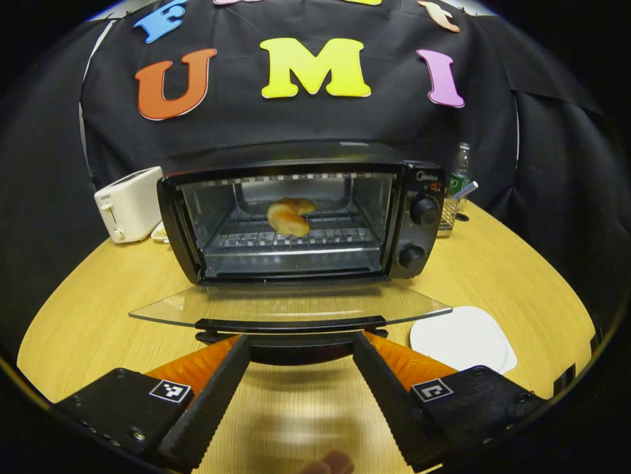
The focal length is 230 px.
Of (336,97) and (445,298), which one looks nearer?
(445,298)

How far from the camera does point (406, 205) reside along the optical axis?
245 millimetres

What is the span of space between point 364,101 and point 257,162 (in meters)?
0.585

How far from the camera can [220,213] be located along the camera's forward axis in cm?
36.0

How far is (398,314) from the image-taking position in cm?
26.2

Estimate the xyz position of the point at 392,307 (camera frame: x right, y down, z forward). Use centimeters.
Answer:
(10.3, 10.4, 27.6)

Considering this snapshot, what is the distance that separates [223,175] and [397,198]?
0.193 m

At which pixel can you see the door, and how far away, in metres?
(290,308), 0.285 metres

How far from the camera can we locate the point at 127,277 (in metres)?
0.327

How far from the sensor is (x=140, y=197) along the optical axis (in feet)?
1.398

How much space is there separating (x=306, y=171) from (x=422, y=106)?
681 millimetres

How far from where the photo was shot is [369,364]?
4.21 inches

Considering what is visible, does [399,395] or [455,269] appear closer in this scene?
[399,395]

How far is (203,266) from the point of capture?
0.295 meters

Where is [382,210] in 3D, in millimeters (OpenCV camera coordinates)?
(85, -38, 277)

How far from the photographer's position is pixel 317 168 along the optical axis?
225 mm

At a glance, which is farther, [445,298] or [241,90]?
[241,90]

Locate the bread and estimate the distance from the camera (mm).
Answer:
(288,216), 321 mm

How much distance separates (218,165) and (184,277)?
0.236m
